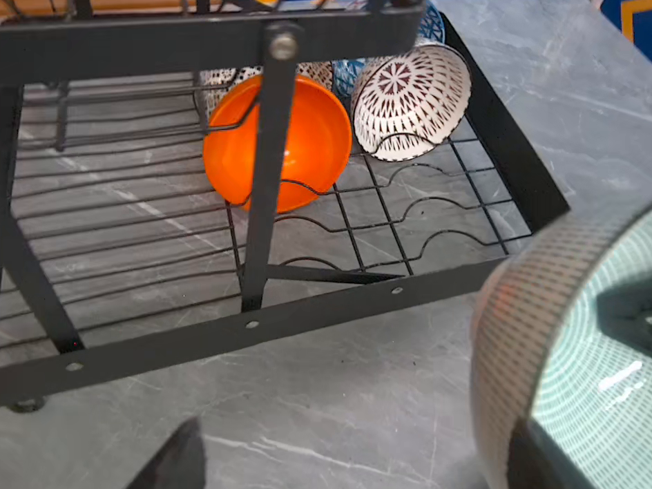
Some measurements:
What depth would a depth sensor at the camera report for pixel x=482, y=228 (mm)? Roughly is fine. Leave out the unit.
420
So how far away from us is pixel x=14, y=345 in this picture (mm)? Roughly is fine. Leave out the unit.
324
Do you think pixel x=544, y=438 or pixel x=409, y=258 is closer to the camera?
pixel x=544, y=438
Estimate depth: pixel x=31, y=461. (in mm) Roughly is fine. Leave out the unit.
301
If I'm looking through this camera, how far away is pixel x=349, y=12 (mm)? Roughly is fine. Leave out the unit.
143
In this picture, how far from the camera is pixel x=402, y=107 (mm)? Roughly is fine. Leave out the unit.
442
